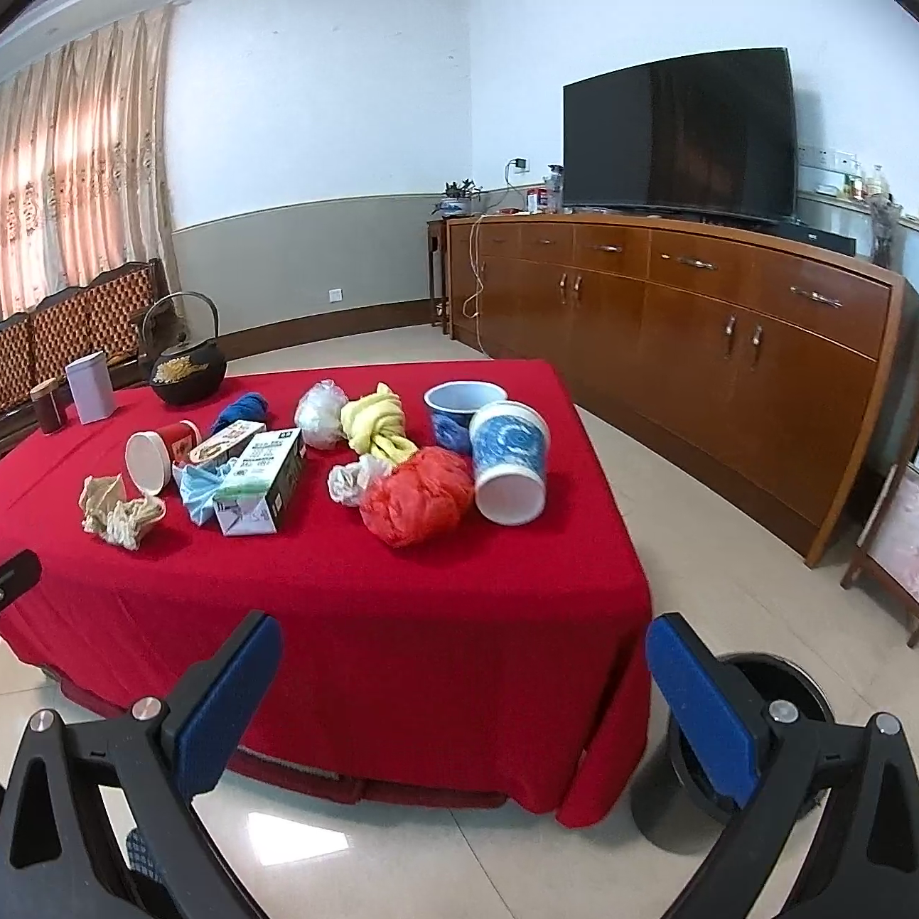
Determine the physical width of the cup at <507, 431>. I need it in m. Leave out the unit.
0.06
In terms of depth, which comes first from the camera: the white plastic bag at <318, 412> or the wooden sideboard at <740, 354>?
white plastic bag
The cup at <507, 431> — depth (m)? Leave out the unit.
0.34
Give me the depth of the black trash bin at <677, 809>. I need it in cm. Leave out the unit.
36
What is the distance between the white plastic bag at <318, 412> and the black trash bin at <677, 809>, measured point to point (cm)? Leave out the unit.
62
